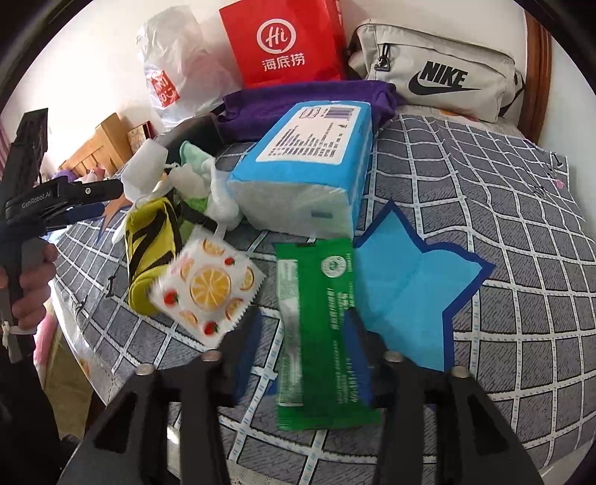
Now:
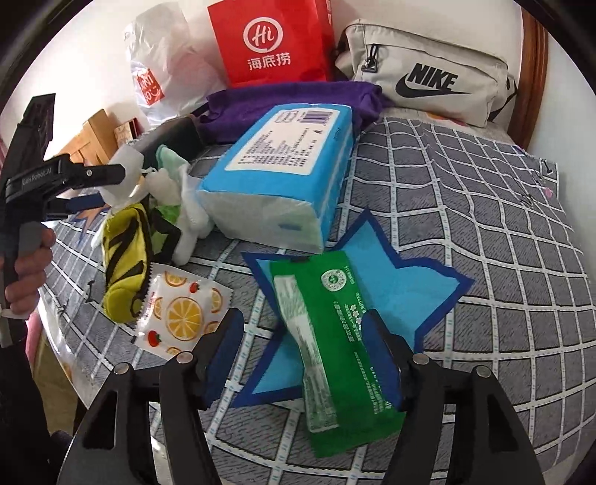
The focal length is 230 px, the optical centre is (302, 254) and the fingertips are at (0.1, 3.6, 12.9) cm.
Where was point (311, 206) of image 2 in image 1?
[344, 192]
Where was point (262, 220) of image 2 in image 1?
[292, 209]
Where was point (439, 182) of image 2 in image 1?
[457, 174]
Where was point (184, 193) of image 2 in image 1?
[213, 183]
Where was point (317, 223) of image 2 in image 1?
[348, 211]
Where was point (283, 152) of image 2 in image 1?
[312, 144]
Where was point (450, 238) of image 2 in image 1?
[471, 225]
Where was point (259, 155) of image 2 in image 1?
[289, 147]
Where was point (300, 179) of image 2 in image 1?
[331, 168]
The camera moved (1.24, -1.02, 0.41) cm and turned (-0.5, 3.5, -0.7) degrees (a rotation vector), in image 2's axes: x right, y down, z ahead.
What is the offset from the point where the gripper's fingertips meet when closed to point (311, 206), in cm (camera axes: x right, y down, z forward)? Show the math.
Same point in image 1: (344, 192)
Lens distortion: too large to triangulate
Depth by eye ≈ 12.9 cm
Right of the camera = (x − centre x) × depth ÷ focal length = (311 − 302) × 12.9 ÷ 230 = 0.5 cm
Down from the camera = (y − centre y) × depth ÷ focal length = (206 − 254) × 12.9 ÷ 230 = -2.7 cm
From the fingertips = (right, down, depth) − fingertips = (0.5, -2.7, 12.9) − (0.1, 3.6, 12.9) = (0.4, -6.3, 0.0) cm
Is that point where the fingertips would close? no
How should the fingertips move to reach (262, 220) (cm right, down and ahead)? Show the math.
Same point in image 1: (292, 209)
Lens distortion: too large to triangulate
Depth by eye ≈ 15.3 cm
Right of the camera = (x − centre x) × depth ÷ focal length = (262 − 302) × 15.3 ÷ 230 = -2.7 cm
Down from the camera = (y − centre y) × depth ÷ focal length = (220 − 254) × 15.3 ÷ 230 = -2.3 cm
From the fingertips = (right, down, depth) − fingertips = (-2.7, -2.3, 15.3) − (0.1, 3.6, 12.9) = (-2.8, -5.9, 2.4) cm
Is that point where the fingertips would close? no
